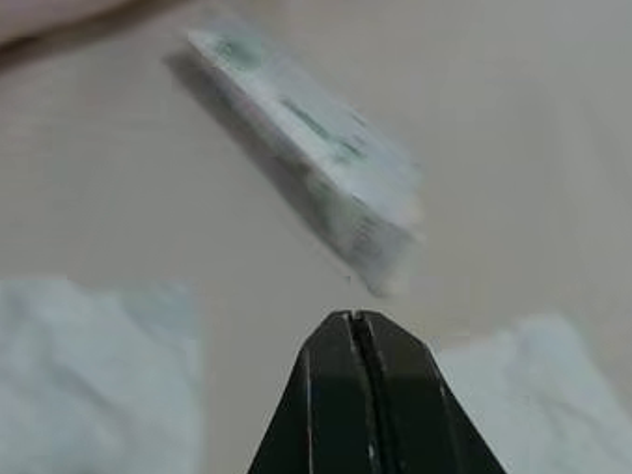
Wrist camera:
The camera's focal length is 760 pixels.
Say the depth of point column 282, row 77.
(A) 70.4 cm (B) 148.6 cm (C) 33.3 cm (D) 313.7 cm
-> C
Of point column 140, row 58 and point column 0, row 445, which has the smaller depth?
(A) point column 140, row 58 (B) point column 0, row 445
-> B
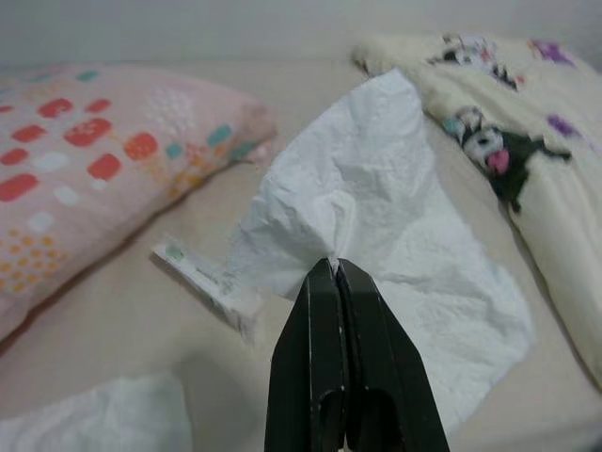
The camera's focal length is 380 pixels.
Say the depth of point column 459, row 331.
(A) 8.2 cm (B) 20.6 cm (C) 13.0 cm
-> C
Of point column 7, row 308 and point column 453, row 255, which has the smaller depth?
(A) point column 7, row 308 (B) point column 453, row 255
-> B
